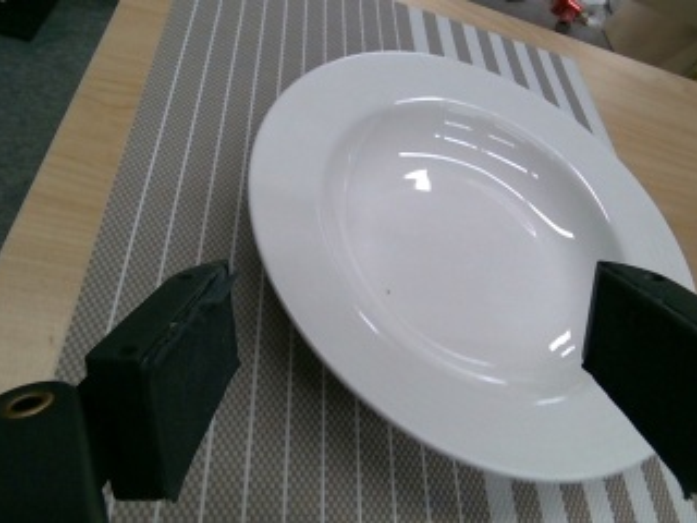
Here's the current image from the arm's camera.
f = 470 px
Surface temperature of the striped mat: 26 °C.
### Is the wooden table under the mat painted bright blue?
No, it's light wood-coloured.

### If I'm looking through this camera, how far away is the plate near (454, 242)?
9.1 inches

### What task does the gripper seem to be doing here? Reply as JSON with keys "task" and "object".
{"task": "approaching to grasp", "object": "white plate"}

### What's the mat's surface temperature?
The mat's surface is at 26 °C.

### distance camera the spot at (678, 306)
2.8 inches

### The plate near (454, 242) to the spot at (201, 73), how far?
6.1 inches

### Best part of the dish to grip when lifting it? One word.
Rim

